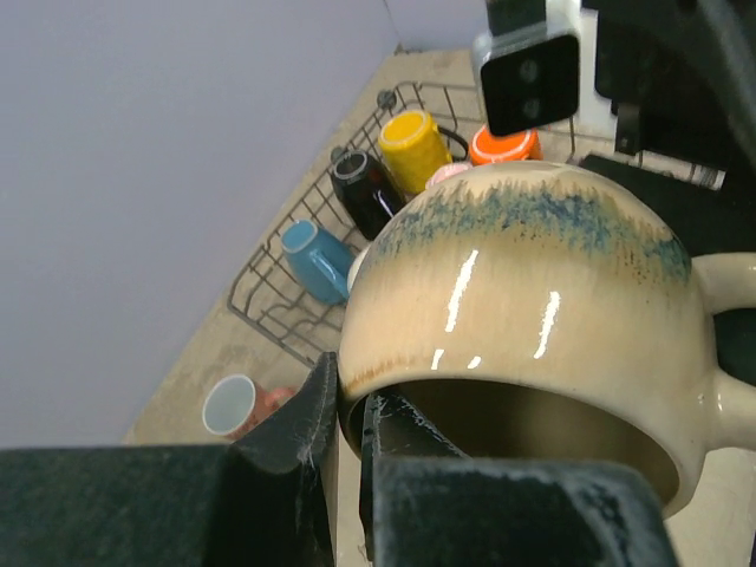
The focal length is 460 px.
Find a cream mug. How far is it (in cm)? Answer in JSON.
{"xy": [528, 301], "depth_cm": 9.4}
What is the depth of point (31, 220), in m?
0.53
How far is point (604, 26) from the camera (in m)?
0.16
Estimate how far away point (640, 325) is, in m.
0.09
